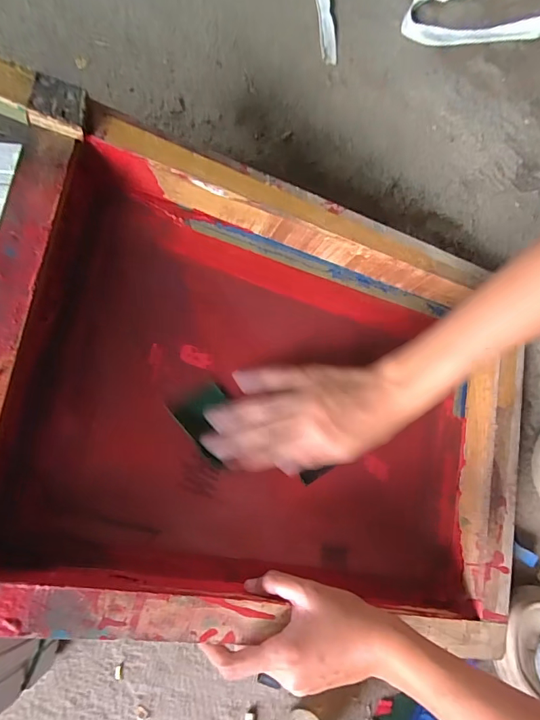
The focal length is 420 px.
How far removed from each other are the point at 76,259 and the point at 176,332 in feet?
0.289

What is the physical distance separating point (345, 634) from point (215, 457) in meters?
0.160

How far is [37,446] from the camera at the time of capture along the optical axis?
0.285 meters

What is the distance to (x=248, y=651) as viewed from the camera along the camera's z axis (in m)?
0.258

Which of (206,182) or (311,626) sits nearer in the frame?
(311,626)

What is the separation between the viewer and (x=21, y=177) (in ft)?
0.985

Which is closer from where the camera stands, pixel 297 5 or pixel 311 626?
pixel 311 626

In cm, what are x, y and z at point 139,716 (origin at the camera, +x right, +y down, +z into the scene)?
(-12.0, 32.8, 33.7)

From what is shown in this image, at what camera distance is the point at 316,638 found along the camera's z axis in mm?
257

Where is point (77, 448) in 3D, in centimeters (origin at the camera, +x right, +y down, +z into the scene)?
(-13.9, 6.8, 29.7)

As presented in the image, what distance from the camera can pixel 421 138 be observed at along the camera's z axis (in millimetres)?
559

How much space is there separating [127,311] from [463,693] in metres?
0.336

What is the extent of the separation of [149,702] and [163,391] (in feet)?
0.947

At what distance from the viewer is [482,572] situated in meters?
0.355

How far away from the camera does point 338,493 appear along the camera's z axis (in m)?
0.358

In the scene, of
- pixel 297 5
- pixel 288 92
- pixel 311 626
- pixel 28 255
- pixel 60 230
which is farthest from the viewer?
pixel 297 5

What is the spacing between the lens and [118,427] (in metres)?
0.314

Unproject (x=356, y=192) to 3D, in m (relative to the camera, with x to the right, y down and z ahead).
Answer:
(0.100, -0.185, 0.536)

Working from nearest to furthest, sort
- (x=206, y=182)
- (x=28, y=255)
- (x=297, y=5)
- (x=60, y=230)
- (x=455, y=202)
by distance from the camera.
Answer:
(x=28, y=255), (x=60, y=230), (x=206, y=182), (x=455, y=202), (x=297, y=5)

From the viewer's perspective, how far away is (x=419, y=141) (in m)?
0.559

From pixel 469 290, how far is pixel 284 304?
7.13 inches

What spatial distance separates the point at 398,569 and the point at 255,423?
193 mm

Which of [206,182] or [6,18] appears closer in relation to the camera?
[206,182]
